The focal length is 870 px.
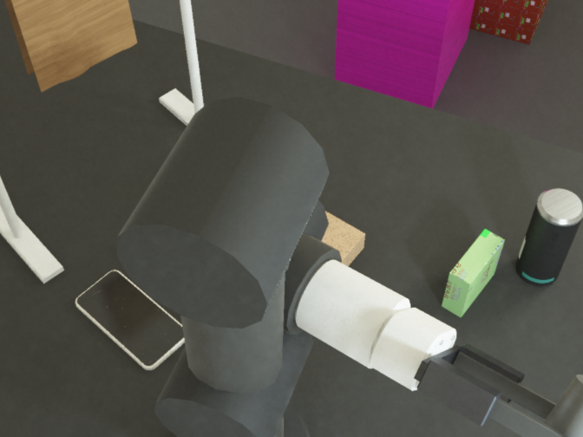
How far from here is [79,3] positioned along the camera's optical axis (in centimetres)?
94.5

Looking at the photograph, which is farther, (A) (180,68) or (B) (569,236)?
(A) (180,68)

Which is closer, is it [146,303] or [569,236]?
[569,236]

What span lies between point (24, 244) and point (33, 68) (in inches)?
9.53

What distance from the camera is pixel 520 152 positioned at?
3.982 ft

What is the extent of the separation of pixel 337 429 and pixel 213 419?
27.3 cm

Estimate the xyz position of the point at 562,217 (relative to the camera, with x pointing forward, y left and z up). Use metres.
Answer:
(0.974, -0.302, 0.001)

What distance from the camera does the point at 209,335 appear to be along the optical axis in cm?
64.8

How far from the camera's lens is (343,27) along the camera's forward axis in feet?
7.832

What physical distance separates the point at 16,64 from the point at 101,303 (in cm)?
47.7

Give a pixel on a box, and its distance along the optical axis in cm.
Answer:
(472, 272), 100.2 cm

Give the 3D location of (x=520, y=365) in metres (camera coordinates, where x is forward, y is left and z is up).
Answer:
(1.011, -0.266, -0.170)

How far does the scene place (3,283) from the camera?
1086 millimetres

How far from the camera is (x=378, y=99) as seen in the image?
1.280 m

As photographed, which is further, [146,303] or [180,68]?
[180,68]

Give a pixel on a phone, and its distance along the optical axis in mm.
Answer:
(131, 319), 1044 mm

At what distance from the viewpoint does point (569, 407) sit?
24.87 inches

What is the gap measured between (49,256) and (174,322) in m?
0.192

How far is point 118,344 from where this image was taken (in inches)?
40.48

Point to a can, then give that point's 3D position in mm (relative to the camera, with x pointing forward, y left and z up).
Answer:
[549, 237], at (995, -294, -21)
